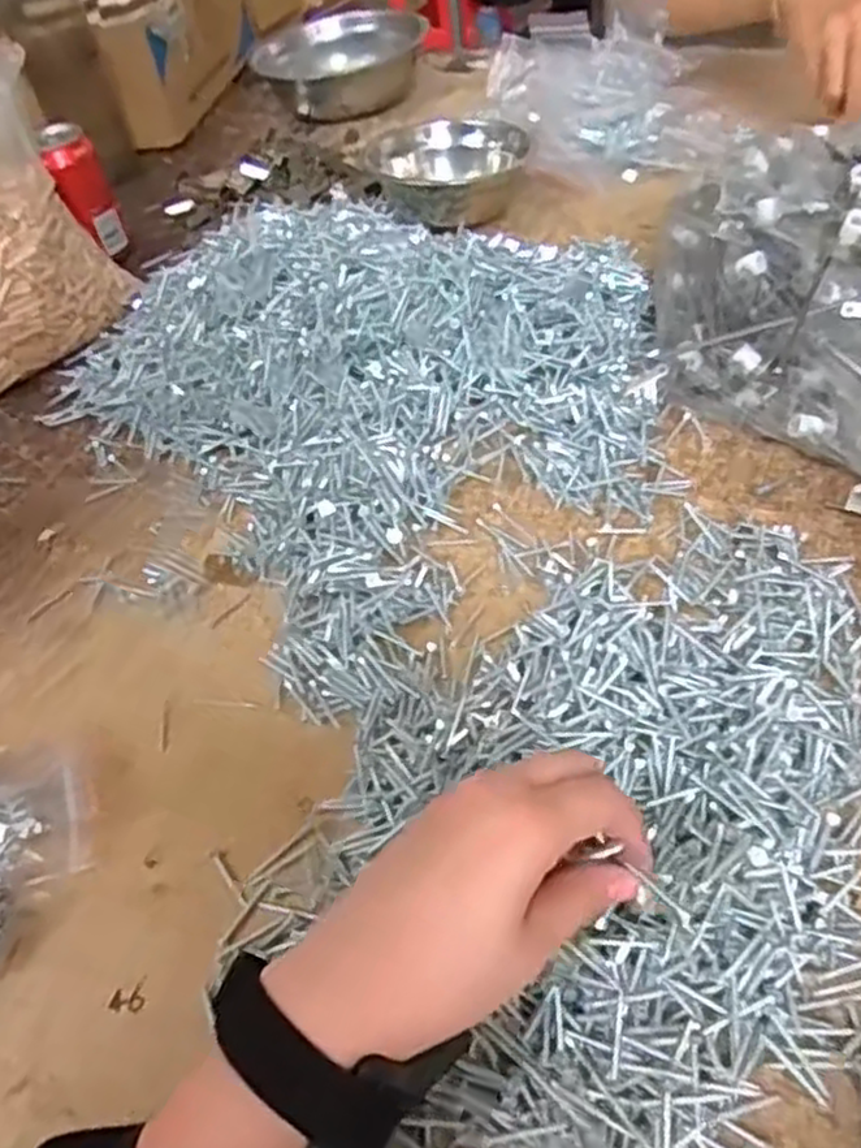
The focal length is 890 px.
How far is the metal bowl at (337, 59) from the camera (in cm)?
106.5
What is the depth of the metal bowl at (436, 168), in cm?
82.9
